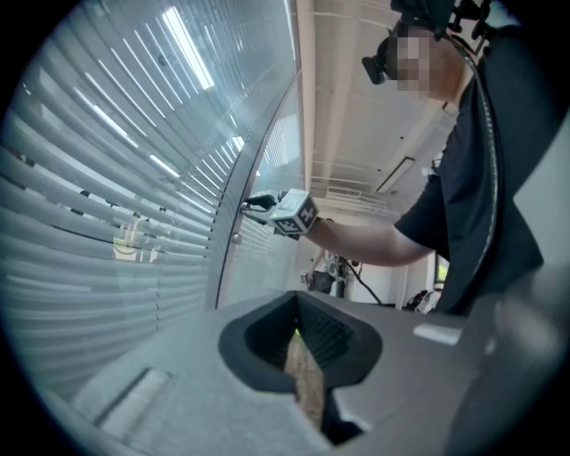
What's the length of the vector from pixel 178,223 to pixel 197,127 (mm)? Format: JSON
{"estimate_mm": 192}
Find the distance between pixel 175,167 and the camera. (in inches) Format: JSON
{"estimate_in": 7.2}
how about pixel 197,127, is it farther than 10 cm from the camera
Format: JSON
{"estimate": true}
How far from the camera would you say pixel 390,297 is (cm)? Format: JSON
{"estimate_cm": 278.5}
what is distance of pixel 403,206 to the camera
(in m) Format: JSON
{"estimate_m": 3.253}
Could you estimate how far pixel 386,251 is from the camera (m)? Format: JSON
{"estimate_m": 0.290}
